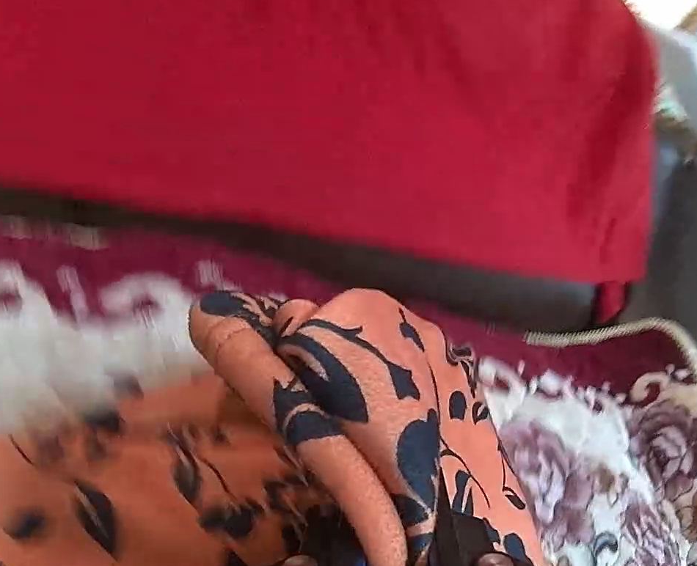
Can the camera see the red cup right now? Nope
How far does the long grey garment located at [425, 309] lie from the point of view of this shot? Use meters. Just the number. No long grey garment in view
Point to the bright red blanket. [243, 42]
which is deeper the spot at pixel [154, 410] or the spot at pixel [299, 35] spot at pixel [299, 35]
